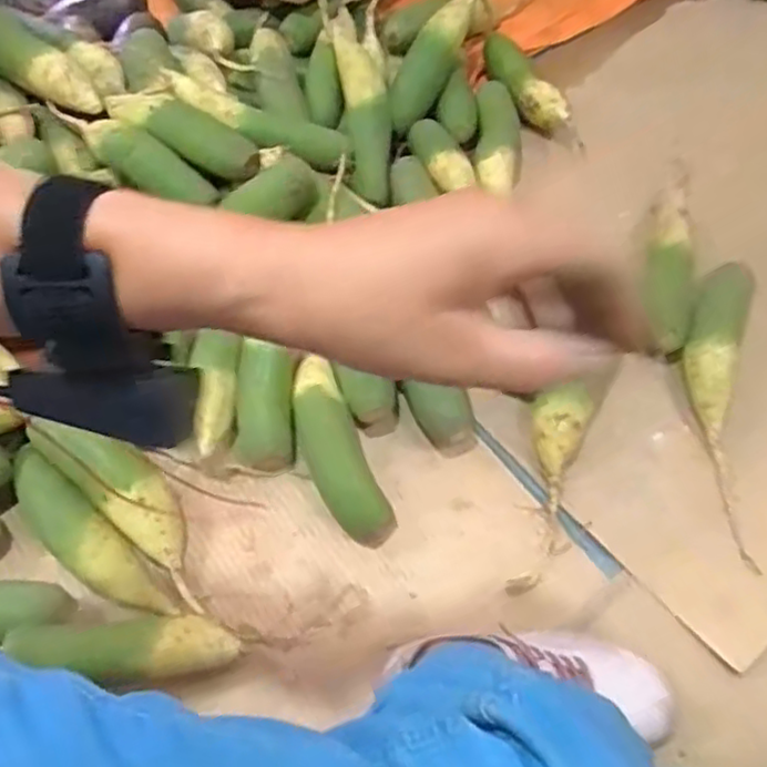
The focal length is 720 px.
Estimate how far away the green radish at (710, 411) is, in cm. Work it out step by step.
Edge pixels: (738, 262), (744, 562)
Real size: about 30.2 cm
Apparent size = sqrt((744 - 738)^2 + (562 - 262)^2) = 300 px
Distance from the camera = focal length * real size / apparent size = 720 * 30.2 / 300 = 72.5 cm
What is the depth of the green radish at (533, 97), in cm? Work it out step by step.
Edge pixels: (484, 42), (582, 147)
Real size: about 18.7 cm
Apparent size = sqrt((582 - 484)^2 + (147 - 42)^2) = 144 px
Distance from the camera = focal length * real size / apparent size = 720 * 18.7 / 144 = 93.5 cm
